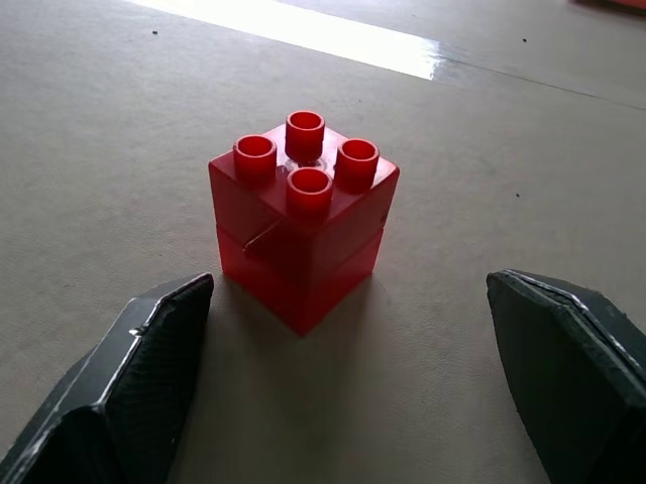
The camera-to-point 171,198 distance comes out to 12.7 centimeters.
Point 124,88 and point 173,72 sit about 2.3 centimeters from each other.
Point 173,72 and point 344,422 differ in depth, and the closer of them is point 344,422.
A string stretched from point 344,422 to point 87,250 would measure 8.2 centimeters.
